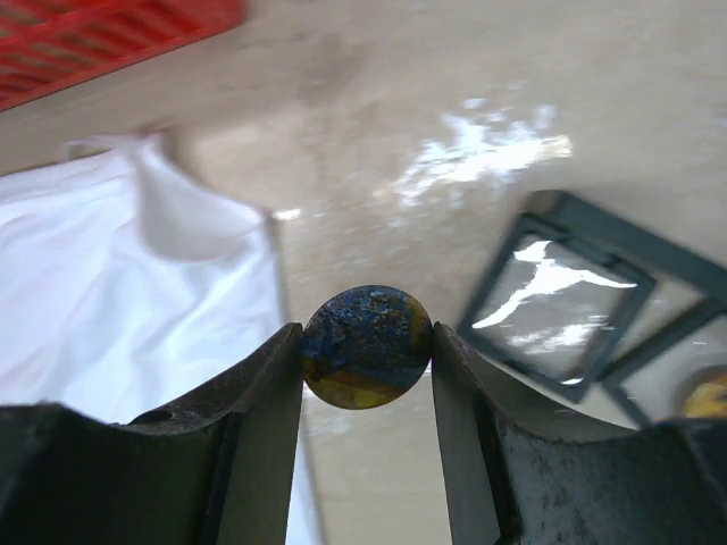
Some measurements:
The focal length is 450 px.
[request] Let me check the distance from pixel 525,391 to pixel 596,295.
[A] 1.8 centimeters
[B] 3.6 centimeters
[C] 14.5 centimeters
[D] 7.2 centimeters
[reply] C
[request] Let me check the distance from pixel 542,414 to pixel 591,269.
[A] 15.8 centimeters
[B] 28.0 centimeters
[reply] A
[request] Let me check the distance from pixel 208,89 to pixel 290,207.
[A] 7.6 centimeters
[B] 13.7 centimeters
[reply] A
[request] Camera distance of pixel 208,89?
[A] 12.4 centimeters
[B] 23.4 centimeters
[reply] B
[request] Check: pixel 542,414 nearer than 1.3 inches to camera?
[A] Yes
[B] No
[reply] B
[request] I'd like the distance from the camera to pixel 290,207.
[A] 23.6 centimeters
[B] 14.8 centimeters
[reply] A
